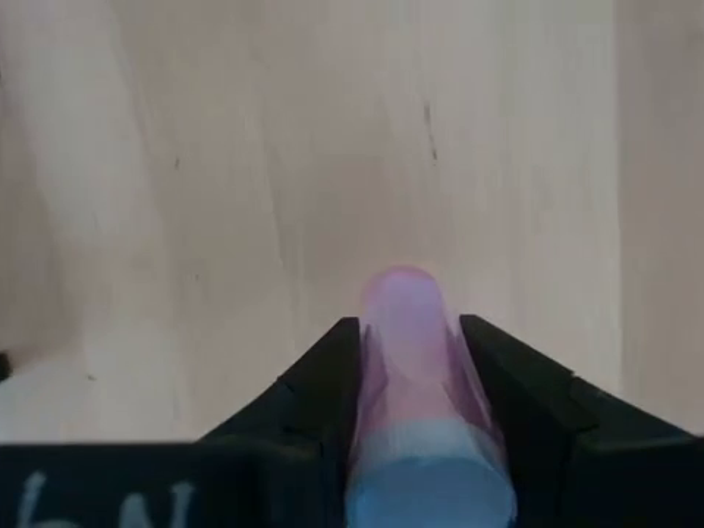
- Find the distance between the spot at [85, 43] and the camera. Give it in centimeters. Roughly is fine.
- 19 centimeters.
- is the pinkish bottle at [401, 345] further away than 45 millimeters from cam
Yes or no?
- Yes.
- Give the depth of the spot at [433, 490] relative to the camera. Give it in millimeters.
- 68 millimeters.
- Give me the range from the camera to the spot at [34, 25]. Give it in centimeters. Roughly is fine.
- 19 centimeters.
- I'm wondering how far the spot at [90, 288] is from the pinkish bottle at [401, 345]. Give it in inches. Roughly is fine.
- 7 inches.
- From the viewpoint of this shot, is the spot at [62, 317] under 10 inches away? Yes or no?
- Yes.
